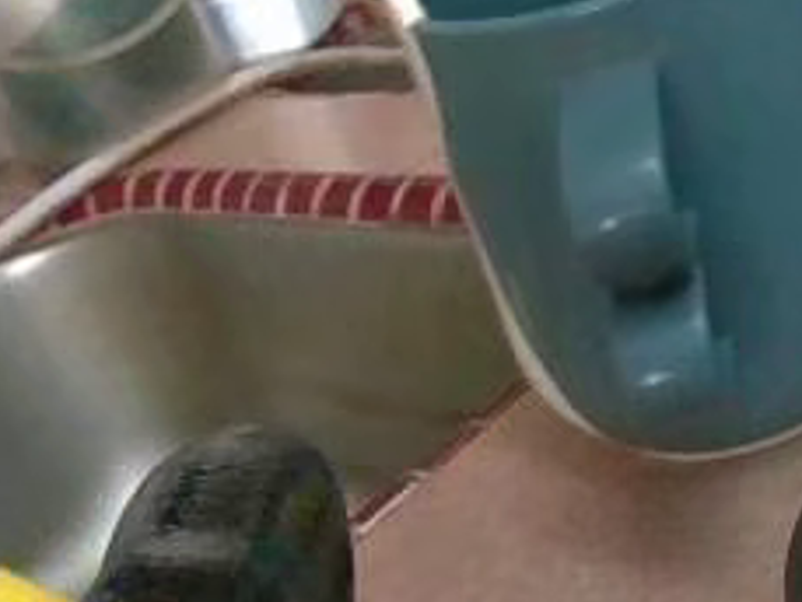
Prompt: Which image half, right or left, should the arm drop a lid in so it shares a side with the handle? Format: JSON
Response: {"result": "right"}

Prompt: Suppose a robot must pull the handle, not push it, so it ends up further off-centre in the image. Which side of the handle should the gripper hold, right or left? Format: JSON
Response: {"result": "right"}

